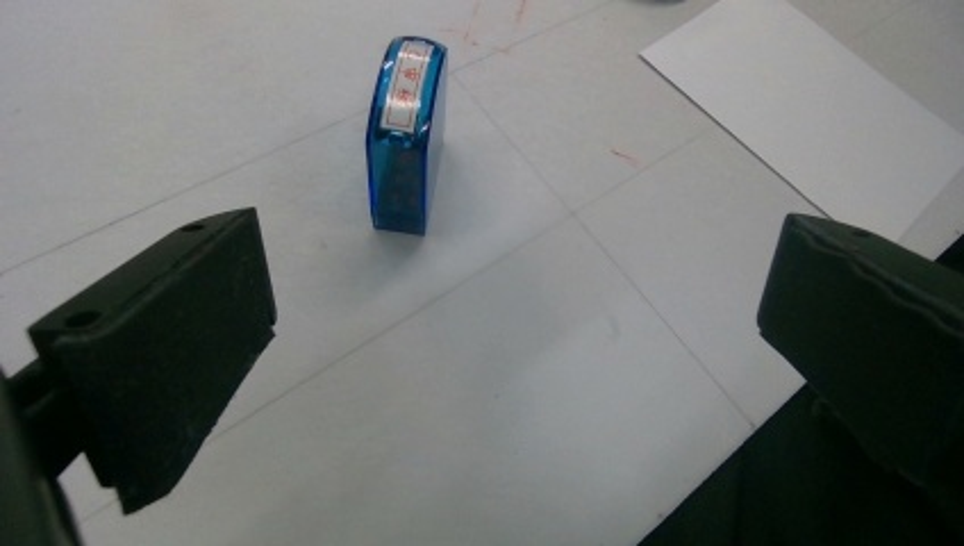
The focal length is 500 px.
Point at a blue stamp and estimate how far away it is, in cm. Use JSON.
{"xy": [408, 137], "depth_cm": 14.9}
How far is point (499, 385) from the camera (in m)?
0.174
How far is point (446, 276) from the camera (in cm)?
18.9
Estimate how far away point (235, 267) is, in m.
0.079
